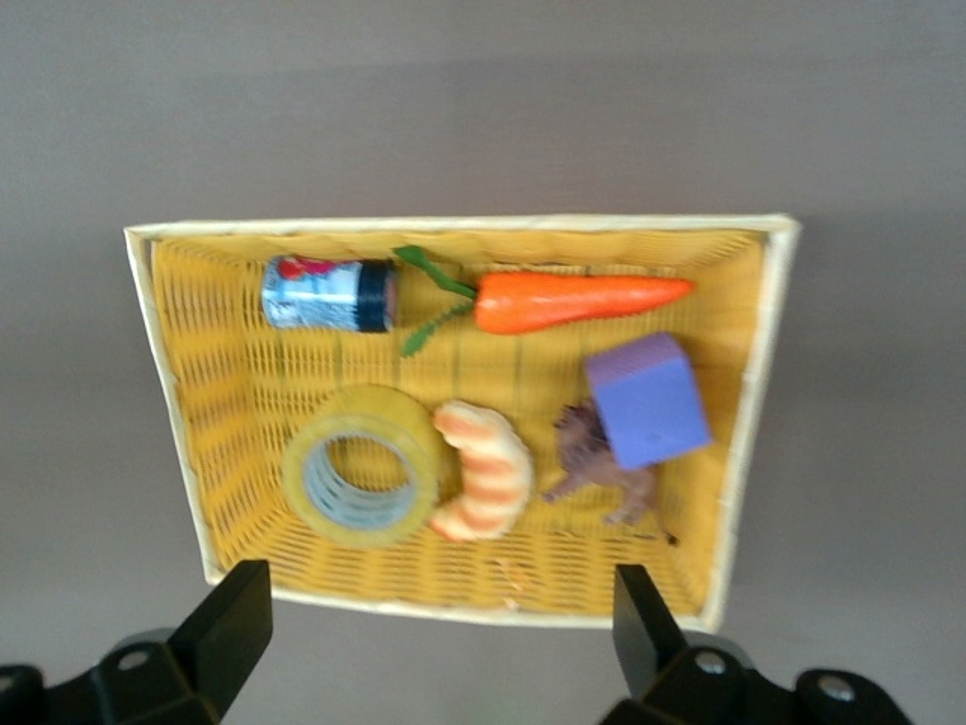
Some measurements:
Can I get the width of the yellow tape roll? 10.6 cm
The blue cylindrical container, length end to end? 8.3 cm
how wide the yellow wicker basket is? 38.5 cm
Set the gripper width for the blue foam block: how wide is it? 6.0 cm
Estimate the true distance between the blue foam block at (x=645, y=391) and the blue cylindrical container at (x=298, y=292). 22.5 cm
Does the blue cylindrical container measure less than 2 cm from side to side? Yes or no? no
